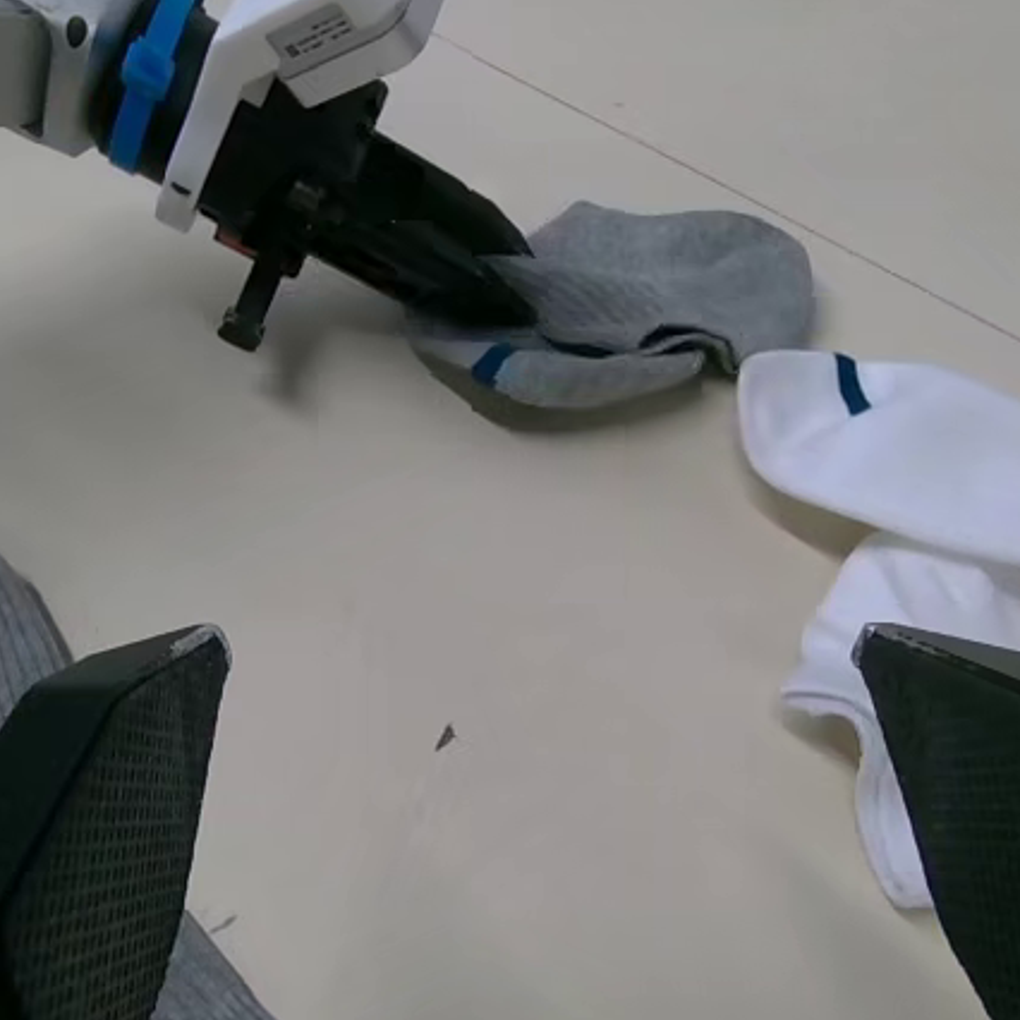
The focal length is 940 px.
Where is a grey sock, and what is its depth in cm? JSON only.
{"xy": [650, 300], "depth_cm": 29.1}
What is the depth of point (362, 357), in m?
0.298
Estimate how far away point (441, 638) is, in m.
0.231
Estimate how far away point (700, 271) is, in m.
0.301
